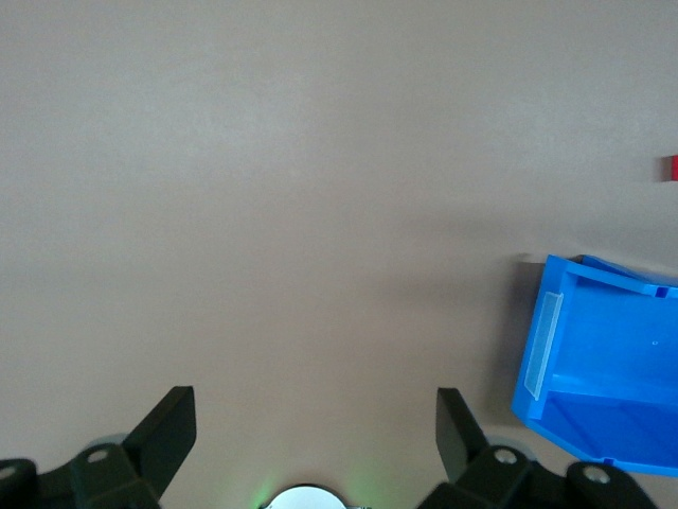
distance camera the spot at pixel x=309, y=286
=> 0.608 meters.
What's the distance to the spot at pixel x=592, y=44 from the camera position?
=> 0.525 meters.
Report the depth value at the bin @ x=593, y=360.
=> 0.612 meters.
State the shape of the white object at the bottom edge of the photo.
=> Its visible part is a rounded dome shape.
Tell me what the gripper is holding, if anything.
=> Nothing that can be seen.
Quick one: depth of the spot at pixel x=414, y=169?
=> 0.566 meters.
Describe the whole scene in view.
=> A plain, light grey-beige surface fills most of the view, with a blue plastic bin at the right edge and a small piece of something red above it. Two black gripper fingers reach in from the bottom corners, with a white rounded object between them at the bottom edge.
